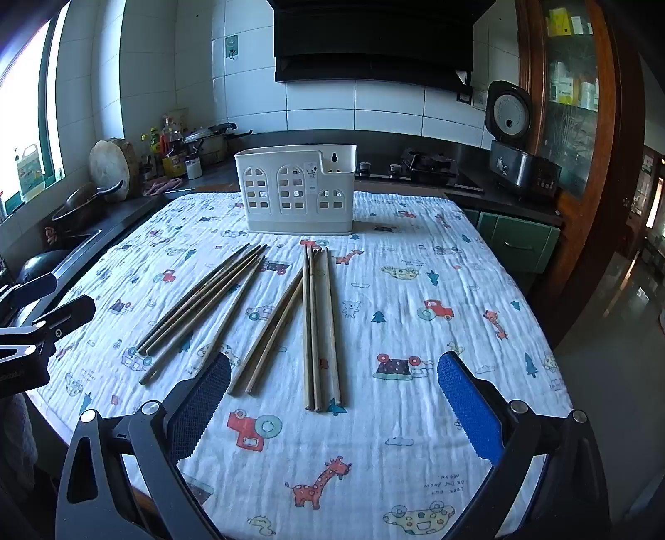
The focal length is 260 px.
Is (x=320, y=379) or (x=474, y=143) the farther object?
(x=474, y=143)

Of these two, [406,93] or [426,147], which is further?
[426,147]

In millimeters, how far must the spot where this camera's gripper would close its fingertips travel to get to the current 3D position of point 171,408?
85

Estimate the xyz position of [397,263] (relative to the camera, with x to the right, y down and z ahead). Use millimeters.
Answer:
(93, -27, 351)

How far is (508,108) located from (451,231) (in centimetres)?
91.7

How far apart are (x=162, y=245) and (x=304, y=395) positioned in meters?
0.407

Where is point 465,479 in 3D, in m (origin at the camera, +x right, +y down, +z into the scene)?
(0.101, 0.149, 0.131)

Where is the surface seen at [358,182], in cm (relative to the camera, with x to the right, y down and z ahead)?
(8.3, -30.3, 73.0)

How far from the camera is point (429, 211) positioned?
51.7 cm

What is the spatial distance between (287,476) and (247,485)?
3.2 cm

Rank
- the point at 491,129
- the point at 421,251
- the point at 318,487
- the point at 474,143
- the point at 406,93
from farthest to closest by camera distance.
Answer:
the point at 474,143 → the point at 406,93 → the point at 491,129 → the point at 421,251 → the point at 318,487

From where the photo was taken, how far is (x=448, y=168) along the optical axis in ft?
2.800

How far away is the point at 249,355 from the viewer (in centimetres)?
22.6

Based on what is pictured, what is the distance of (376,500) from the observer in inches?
5.06

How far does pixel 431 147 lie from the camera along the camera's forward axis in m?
1.044

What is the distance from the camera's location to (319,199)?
386mm

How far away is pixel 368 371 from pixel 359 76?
1.171 meters

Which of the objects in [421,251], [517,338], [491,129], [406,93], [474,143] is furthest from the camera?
[474,143]

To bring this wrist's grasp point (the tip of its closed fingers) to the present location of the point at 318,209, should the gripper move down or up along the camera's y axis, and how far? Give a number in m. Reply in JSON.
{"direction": "up", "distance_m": 0.153}

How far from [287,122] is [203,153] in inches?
17.09

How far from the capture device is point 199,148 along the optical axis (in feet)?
2.756

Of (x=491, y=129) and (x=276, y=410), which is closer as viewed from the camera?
(x=276, y=410)

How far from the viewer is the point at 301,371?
8.65 inches

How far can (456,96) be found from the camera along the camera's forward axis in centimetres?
87.3

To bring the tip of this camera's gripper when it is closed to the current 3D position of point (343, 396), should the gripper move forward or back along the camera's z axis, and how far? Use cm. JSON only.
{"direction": "forward", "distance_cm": 7.0}

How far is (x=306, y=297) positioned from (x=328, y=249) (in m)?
0.119

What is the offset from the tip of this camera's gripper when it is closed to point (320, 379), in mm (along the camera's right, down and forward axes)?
(-11, 48, 84)
